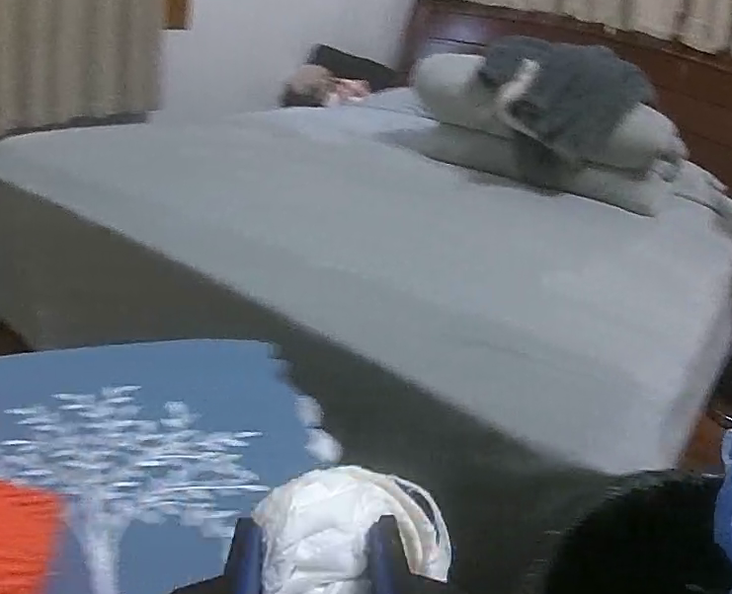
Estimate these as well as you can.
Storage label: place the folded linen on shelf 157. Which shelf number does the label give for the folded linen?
The label gives shelf 157 for the folded linen.
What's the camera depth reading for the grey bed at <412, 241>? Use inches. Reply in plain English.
Its depth is about 37.2 inches.
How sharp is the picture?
The picture is rather soft and blurry, with little fine detail.
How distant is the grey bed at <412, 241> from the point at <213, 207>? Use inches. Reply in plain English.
Around 13.1 inches, point to point.
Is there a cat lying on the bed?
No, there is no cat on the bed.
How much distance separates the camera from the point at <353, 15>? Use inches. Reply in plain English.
Somewhere near 117.1 inches.
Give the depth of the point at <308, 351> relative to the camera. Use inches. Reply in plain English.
Roughly 27.8 inches.
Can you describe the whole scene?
This is a bedroom with a large bed covered in a pale grey sheet, with pillows and a dark grey cloth piled near a wooden headboard. In front of it are a blue item printed with a white tree, something orange, and a bundled white object between the gripper's dark fingers. Light-coloured curtains hang in the background.
